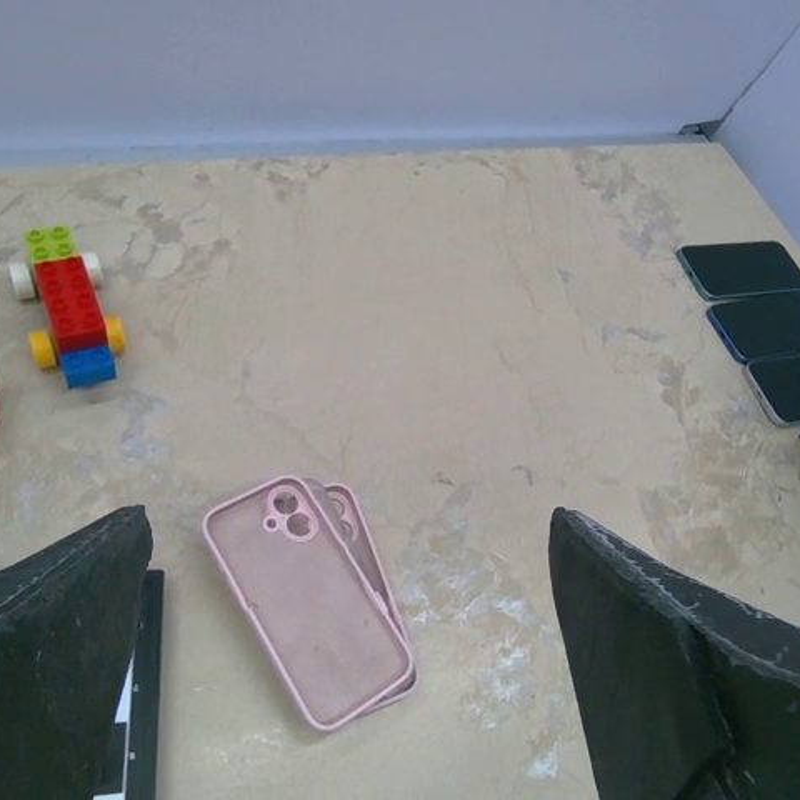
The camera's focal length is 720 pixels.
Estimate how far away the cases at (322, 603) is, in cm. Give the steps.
Physical size ≈ 15.7 cm
Edge pixels: (263, 484), (376, 709)
Size in pixels = √((376 - 263)² + (709 - 484)²) = 252 px
Depth = focal length · physical size / size in pixels = 720 · 15.7 / 252 = 44.9 cm
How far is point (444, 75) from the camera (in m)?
0.706
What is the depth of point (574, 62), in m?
0.750
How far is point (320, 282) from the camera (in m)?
0.616
